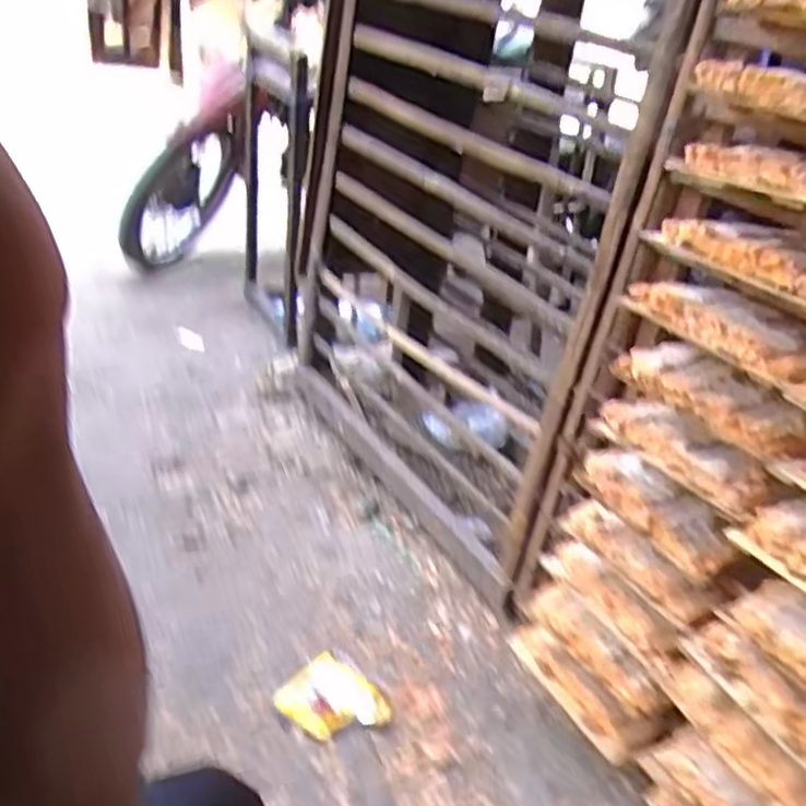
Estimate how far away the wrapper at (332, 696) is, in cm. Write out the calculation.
Edge pixels: (314, 657), (383, 726)
True span ≈ 14.3 cm
Span in the image = √((383 - 314)² + (726 - 657)²) = 98 px
Focal length ≈ 770 px
Depth = focal length · true span / span in the image = 770 · 14.3 / 98 = 112.4 cm
